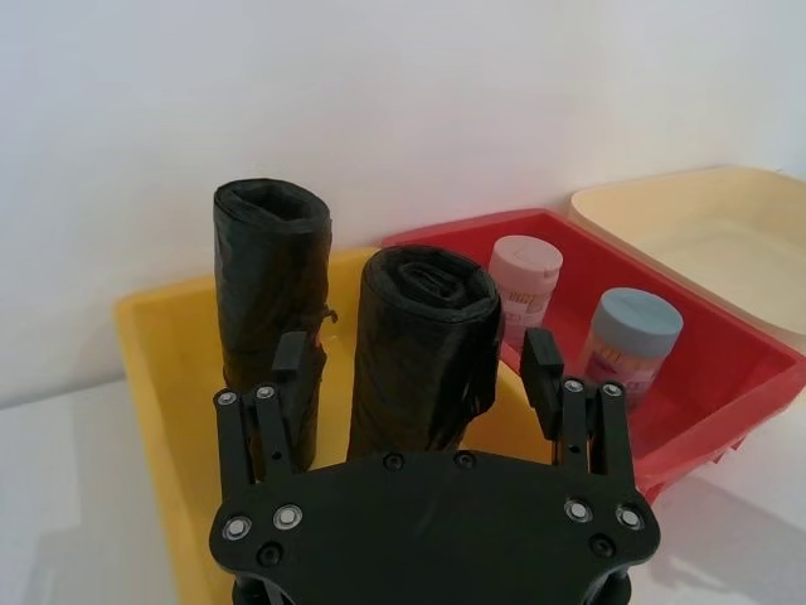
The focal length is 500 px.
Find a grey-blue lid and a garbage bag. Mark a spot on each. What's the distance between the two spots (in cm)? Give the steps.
Grey-blue lid: pixel (636, 322), depth: about 30.4 cm
Garbage bag: pixel (430, 305), depth: about 15.5 cm
Gap in the image plane: about 13.6 cm
Depth gap = 30.4 - 15.5 = 14.9 cm
Distance = sqrt(gap in the image plane^2 + depth gap^2) = sqrt(13.6^2 + 14.9^2) = 20.2 cm
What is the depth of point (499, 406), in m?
0.281
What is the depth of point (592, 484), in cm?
10.8
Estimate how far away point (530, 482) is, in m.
0.108
